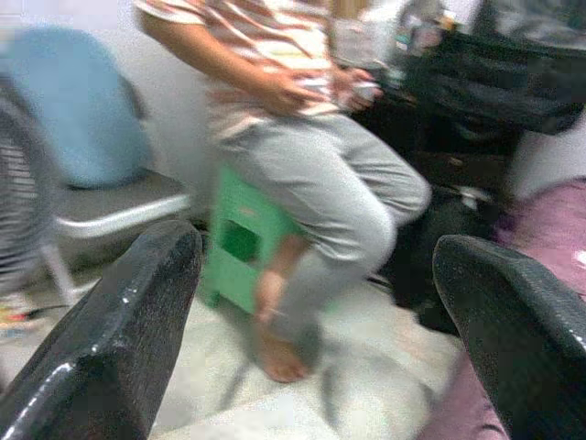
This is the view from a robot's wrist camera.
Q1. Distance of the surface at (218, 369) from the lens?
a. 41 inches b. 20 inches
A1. a.

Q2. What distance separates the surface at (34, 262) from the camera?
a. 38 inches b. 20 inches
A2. b.

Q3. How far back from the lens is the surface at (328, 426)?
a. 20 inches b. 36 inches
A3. b.

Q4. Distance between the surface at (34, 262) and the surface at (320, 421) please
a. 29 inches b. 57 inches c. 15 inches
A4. a.

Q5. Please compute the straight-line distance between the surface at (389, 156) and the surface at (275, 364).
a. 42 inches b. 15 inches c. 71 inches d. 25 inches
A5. d.

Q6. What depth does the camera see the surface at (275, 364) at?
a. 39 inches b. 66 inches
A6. a.

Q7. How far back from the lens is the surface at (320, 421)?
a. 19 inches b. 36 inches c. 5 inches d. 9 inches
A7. b.

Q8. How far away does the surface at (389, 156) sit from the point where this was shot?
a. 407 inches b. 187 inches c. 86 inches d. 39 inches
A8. d.

